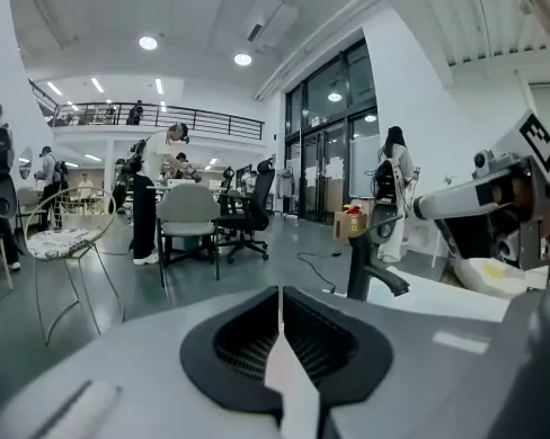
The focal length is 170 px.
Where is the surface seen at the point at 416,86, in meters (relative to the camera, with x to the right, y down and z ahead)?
(2.201, -2.065, 1.685)

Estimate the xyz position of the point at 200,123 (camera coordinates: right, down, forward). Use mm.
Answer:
(-2573, -3206, 4997)

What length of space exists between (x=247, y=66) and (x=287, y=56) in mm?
1445

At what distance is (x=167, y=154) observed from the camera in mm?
1403

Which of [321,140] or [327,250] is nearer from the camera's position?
[327,250]

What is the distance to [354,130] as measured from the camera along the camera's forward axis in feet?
11.148

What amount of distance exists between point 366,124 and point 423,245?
275.5 centimetres

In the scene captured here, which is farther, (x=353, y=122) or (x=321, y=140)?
(x=321, y=140)

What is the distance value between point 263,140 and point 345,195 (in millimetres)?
3931

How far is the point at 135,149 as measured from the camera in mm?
1325

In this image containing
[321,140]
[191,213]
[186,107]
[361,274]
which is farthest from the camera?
[186,107]

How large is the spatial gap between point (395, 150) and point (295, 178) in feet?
12.381

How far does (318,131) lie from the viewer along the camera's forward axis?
166.98 inches

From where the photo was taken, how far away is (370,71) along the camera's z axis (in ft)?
8.851

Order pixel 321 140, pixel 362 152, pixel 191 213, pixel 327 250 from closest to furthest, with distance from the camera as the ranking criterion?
pixel 191 213 < pixel 327 250 < pixel 362 152 < pixel 321 140

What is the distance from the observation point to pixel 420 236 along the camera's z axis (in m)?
1.949

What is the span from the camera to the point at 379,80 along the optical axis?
2201 millimetres

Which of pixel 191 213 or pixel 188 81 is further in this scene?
pixel 188 81

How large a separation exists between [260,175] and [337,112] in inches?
127.18

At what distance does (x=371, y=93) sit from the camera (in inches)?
110.95

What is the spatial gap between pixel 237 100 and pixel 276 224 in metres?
4.876

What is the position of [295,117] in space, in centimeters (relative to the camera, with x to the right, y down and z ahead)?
(66.5, -338.3, 503.3)

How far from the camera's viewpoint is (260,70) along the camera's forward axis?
4642 millimetres
